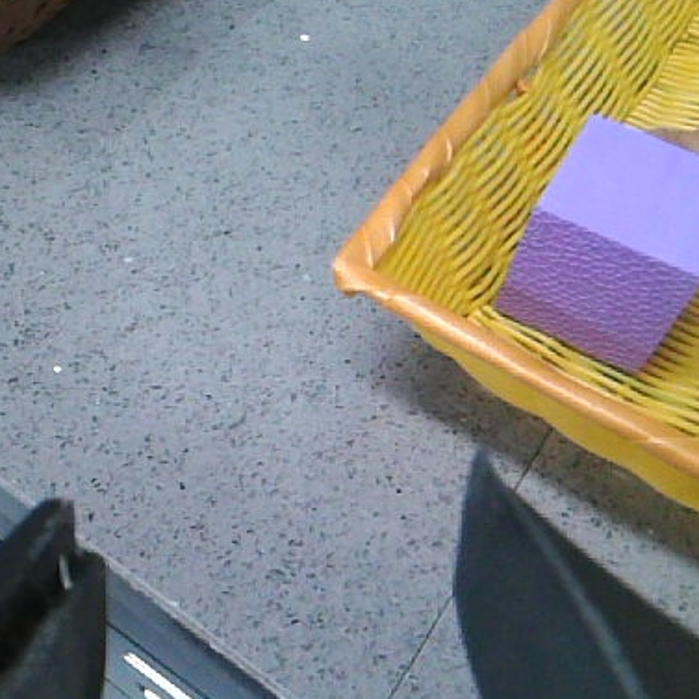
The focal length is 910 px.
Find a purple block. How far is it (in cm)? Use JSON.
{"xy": [629, 219], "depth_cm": 31.6}
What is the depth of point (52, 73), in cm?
48.6
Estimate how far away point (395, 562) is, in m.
0.32
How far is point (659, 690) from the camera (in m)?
0.07
